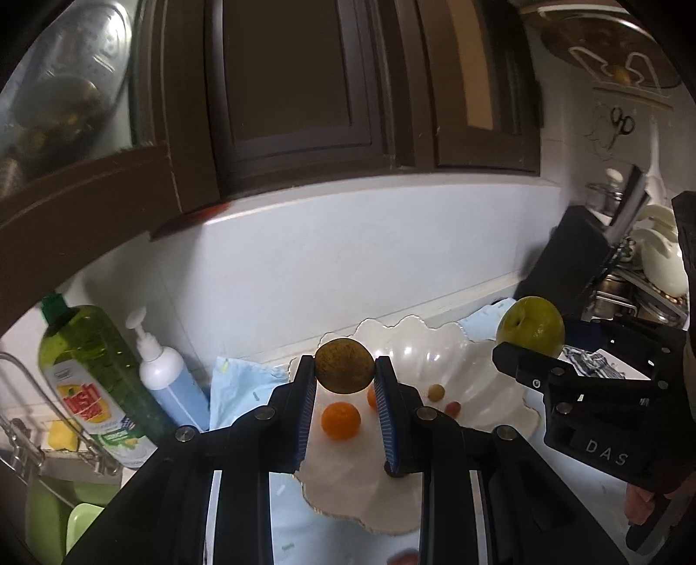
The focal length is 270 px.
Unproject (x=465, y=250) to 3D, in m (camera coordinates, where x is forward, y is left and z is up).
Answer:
(0.399, -0.196, 0.074)

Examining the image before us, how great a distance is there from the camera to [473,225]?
0.383 m

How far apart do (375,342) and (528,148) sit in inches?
21.92

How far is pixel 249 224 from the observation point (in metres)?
0.269

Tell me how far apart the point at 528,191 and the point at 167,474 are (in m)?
0.589

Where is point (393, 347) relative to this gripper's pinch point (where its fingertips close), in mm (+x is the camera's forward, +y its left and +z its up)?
(234, -68, -38)

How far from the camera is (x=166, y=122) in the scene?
0.163 meters

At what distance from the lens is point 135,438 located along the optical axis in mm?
202

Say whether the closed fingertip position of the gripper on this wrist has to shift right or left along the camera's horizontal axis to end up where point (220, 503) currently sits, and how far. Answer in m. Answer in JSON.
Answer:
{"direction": "left", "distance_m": 0.027}

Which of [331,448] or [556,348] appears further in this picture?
[331,448]

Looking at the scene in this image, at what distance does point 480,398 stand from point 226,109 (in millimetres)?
545

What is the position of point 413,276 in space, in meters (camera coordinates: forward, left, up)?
(0.384, -0.102, 0.028)

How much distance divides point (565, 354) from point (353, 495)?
1.315 ft

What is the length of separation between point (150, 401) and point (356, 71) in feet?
1.892

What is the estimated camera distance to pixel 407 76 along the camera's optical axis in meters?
0.300

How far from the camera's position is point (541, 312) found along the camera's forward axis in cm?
12.6

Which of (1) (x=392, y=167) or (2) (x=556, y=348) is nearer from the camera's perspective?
(2) (x=556, y=348)

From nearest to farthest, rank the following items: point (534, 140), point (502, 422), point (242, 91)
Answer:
point (502, 422)
point (242, 91)
point (534, 140)

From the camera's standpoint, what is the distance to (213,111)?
30.2 centimetres

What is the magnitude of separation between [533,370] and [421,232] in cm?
27.7

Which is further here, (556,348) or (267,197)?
(267,197)

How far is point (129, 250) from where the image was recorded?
223mm

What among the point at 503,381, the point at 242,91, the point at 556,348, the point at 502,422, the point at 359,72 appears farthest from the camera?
the point at 359,72

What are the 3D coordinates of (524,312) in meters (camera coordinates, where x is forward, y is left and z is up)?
(0.132, -0.107, -0.010)

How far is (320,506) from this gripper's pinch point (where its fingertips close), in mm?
138

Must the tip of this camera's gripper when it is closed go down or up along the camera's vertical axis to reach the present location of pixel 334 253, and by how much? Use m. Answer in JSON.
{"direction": "up", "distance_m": 0.086}

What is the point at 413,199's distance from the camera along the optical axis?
325 millimetres
